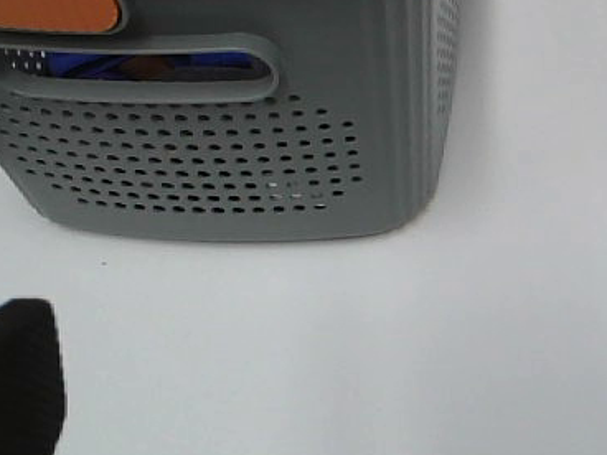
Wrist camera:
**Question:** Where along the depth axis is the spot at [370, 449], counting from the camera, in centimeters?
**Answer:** 37.0

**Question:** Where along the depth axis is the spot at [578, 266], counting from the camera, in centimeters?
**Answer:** 40.4

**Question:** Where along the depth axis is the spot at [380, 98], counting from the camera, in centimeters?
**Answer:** 34.2

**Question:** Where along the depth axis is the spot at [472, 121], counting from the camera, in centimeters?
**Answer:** 47.1

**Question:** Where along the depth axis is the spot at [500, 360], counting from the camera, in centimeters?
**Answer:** 38.3

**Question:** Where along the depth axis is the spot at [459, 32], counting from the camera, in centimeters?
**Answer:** 51.6

